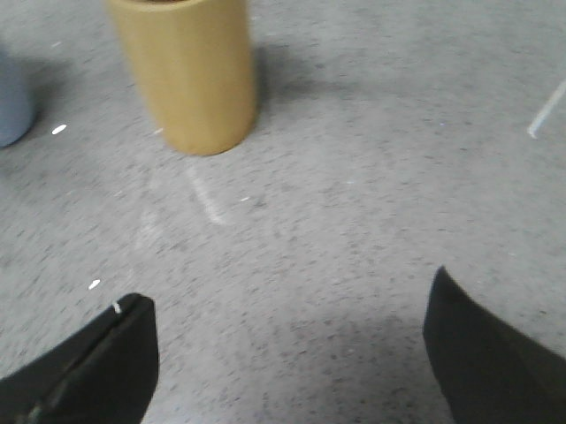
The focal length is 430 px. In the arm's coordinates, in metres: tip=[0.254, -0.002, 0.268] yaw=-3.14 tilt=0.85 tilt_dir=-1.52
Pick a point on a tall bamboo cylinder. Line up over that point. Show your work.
Tall bamboo cylinder: at (187, 50)
Spot straight below the gripper: (305, 383)
Offset right in the image ≈ -0.055 m
Offset up in the image ≈ 0.157 m
Image right, in the arm's axes = (cos(yaw), sin(yaw)) = (cos(-3.14), sin(-3.14)) = (-1.000, -0.002)
Image up, in the arm's axes = (-sin(yaw), cos(yaw)) = (0.002, -1.000)
Move = offset right * image right + offset up * image up = -0.055 * (-1.000, -0.002) + 0.157 * (0.002, -1.000) = (0.055, -0.157) m
Target = tip + move = (0.254, -0.002) + (0.055, -0.157) = (0.309, -0.159) m
Distance to move = sqrt(0.055^2 + (-0.157)^2) = 0.166 m
Already lined up (within 0.02 m)? 0.166 >= 0.02, so no
